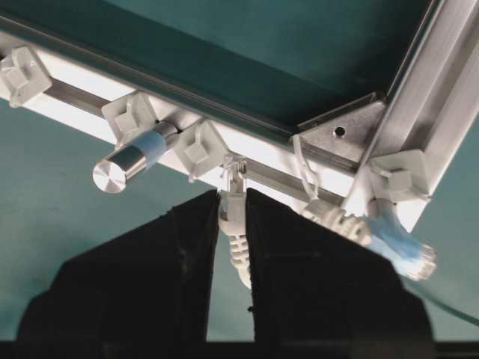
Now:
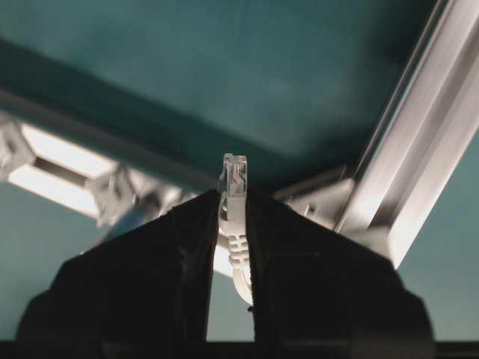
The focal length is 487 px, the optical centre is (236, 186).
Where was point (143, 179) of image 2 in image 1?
[161, 104]
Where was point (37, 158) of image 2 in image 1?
[52, 85]
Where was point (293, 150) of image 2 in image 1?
[318, 75]
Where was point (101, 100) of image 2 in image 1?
[116, 30]
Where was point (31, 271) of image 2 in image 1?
[47, 217]
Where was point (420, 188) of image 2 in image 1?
[458, 103]
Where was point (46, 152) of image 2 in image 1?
[59, 77]
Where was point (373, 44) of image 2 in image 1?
out of view
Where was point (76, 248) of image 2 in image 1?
[93, 192]
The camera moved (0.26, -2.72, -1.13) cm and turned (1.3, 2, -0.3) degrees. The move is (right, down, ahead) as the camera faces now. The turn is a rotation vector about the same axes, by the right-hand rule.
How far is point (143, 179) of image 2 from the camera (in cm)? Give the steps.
Match in image 1: (161, 104)
Lens distortion: small
With the camera's turn undone = (161, 104) rotated by (-1.3, -2, 0.3) degrees = (144, 114)
Parallax in y = 114 - 179 = -65 px
Pixels from centre = 114 - 186 = -72 px
Depth = (focal length × move down - pixels from centre × move ahead) / parallax = (487 × (-2.72) - (-72) × (-1.13)) / (-65) = (-1324.64 - 81.36) / (-65) = -1406 / (-65) = 21.6 cm
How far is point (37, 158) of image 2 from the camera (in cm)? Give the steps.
Match in image 1: (52, 85)
Lens distortion: small
With the camera's turn undone = (52, 85) rotated by (-1.3, -2, 0.3) degrees = (34, 94)
Parallax in y = 94 - 158 = -64 px
Pixels from centre = 94 - 186 = -92 px
Depth = (focal length × move down - pixels from centre × move ahead) / parallax = (487 × (-2.72) - (-92) × (-1.13)) / (-64) = (-1324.64 - 103.96) / (-64) = -1428.6 / (-64) = 22.3 cm
